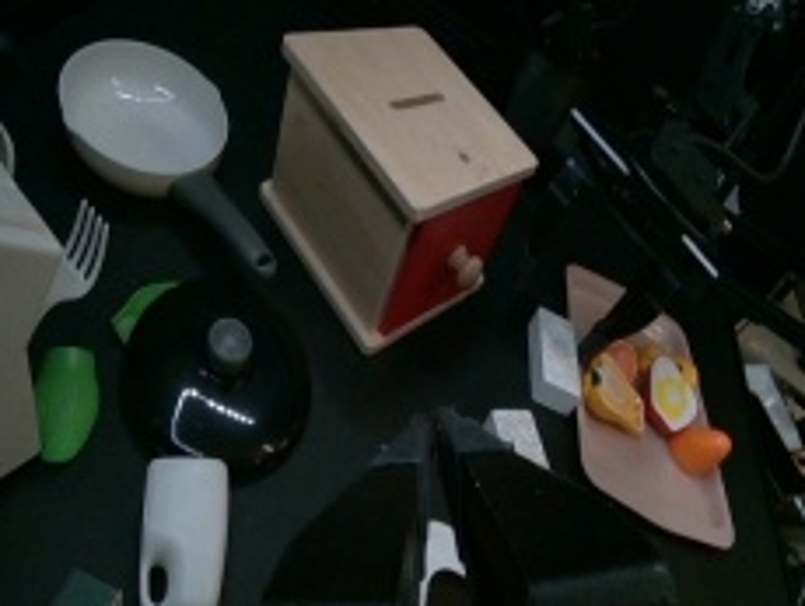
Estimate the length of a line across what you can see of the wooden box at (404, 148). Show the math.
Real span ≈ 15.6 cm
Endpoints: (285, 227), (481, 98)
Apparent span = √((481 − 285)² + (227 − 98)²) = 235 px
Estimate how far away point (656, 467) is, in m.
0.418
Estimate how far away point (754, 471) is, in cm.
47.4
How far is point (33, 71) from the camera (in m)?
0.381
